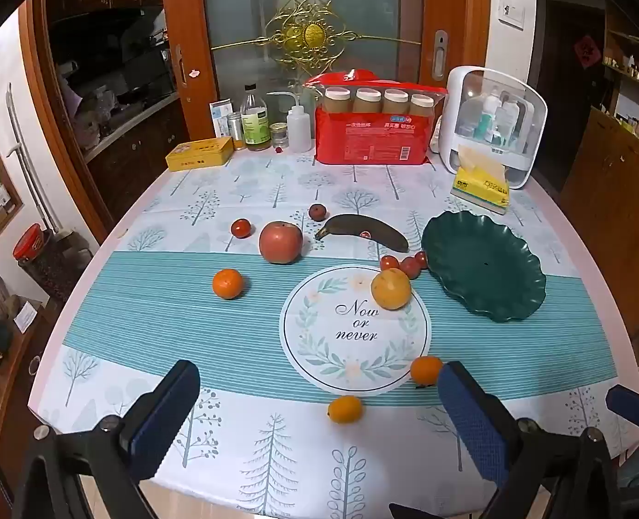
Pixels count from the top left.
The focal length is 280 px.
Less than 250 millimetres from the camera: is that where the spot at (121, 300) is?
Answer:
no
The spot at (429, 178) is how far from the spot at (468, 243)? Answer in mm. A rough figure will do. Number only.
Answer:
243
Out of the spot at (353, 170) and the spot at (468, 243), which is closer in?
Answer:
spot at (468, 243)
Could you check which is nearer to the camera, the spot at (429, 178) or the spot at (349, 295)?
Answer:
spot at (349, 295)
Is the spot at (389, 345) in excess of 430 millimetres from the lens?
Answer:
no
